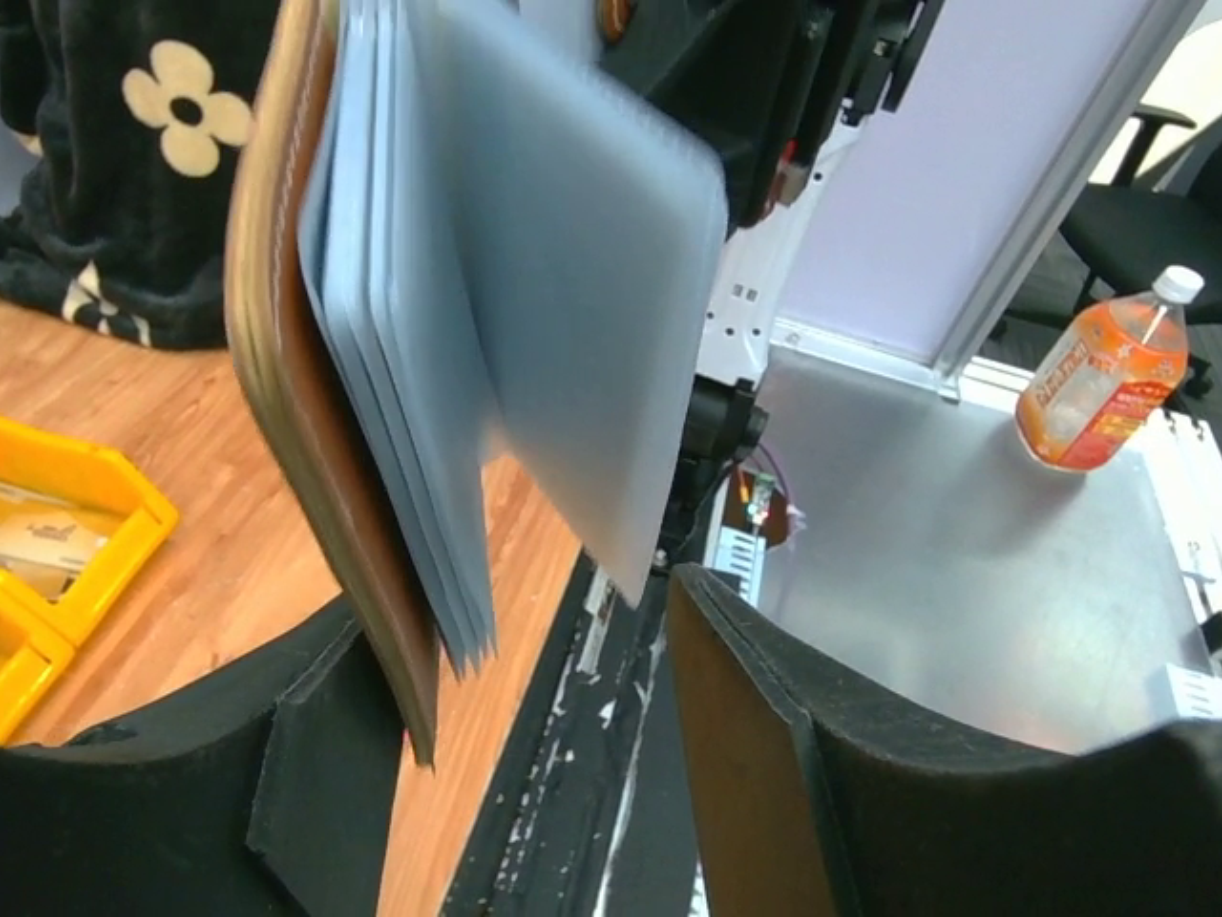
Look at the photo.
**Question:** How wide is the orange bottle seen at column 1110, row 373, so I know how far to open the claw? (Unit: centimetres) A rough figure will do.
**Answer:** 10

